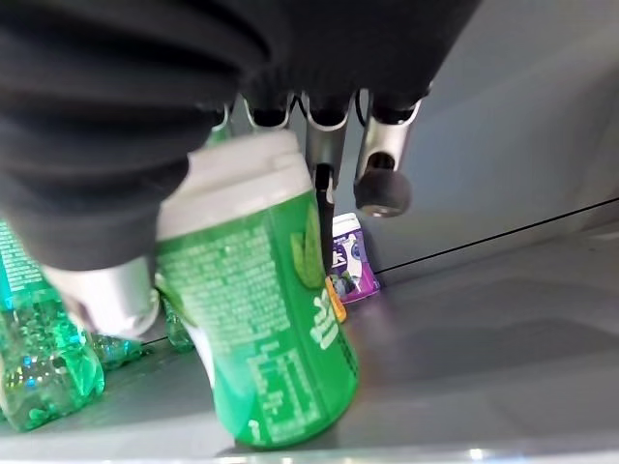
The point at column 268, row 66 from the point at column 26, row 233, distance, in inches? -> About 2.3 inches
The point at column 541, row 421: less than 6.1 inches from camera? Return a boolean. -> True
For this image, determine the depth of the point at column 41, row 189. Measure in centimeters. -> About 5.3 centimeters
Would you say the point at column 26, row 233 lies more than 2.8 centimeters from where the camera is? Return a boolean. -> True
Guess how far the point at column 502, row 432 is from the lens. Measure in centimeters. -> About 6.4 centimeters
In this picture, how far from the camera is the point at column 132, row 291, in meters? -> About 0.076 meters
